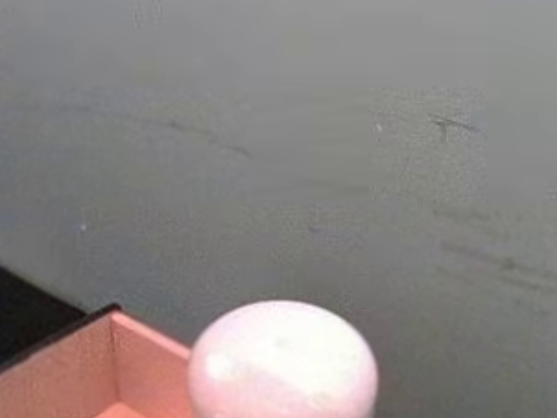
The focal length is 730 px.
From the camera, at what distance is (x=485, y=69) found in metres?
0.322

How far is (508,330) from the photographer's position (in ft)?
1.169

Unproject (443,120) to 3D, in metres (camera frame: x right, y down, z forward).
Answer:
(0.075, -0.039, 0.341)

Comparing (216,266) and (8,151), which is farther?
(8,151)

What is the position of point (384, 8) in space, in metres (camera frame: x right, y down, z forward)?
(0.047, -0.089, 0.340)

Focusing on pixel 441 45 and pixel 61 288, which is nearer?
pixel 441 45

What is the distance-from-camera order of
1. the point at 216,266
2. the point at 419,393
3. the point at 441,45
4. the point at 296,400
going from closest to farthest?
the point at 296,400 → the point at 441,45 → the point at 419,393 → the point at 216,266

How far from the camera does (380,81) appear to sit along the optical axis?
35.3 centimetres

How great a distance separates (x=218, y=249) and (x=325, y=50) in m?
0.153

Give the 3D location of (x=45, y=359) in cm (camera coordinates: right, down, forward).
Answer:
(-10.3, 6.7, 31.2)

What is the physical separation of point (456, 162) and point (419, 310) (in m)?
0.085

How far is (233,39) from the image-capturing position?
39.7 centimetres

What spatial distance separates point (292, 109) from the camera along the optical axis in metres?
0.390

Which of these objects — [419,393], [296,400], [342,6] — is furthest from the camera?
[419,393]

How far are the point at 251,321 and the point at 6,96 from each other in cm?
47.5

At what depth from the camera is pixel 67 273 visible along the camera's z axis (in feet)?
1.907

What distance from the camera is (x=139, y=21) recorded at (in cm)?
43.6

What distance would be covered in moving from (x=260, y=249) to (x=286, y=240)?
22 mm

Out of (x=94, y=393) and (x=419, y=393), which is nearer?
(x=94, y=393)

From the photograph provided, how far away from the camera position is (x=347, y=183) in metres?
0.385

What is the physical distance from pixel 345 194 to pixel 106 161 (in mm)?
192

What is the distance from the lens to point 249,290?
458mm
